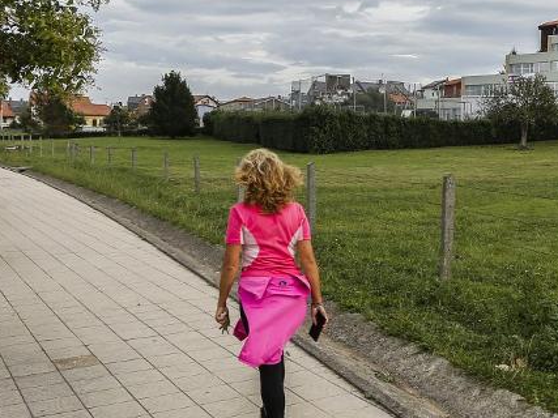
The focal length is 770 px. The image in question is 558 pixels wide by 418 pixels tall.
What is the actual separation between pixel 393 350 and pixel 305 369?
76 cm

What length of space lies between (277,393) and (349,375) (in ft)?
4.81

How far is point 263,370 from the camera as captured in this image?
466 centimetres

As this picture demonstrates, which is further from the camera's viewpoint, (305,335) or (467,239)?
(467,239)

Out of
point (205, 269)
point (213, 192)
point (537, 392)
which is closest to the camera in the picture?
point (537, 392)

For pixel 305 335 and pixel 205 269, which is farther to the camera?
pixel 205 269

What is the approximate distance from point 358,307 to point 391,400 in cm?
212

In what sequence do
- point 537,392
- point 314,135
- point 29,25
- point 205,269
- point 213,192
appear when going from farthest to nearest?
point 314,135, point 213,192, point 205,269, point 29,25, point 537,392

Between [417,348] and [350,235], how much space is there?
5.42 m

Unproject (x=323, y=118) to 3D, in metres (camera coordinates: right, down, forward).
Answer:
(2.83, -5.32, 45.48)

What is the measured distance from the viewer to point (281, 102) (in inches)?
2319

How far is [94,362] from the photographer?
678 cm

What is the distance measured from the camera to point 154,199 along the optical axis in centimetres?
1729

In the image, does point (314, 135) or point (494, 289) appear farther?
point (314, 135)

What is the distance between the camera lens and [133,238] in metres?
13.5

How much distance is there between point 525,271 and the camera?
8.59m

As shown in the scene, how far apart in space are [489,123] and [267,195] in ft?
163

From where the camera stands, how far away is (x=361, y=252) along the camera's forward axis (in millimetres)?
10156

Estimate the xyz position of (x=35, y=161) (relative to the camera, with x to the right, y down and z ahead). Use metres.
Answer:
(-9.43, -1.92, 33.61)

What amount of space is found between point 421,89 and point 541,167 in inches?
1750

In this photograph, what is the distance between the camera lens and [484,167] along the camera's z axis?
103 feet

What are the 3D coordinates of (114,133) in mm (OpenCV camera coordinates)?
(-13958, -6673, 72728)

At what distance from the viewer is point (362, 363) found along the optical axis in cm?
633
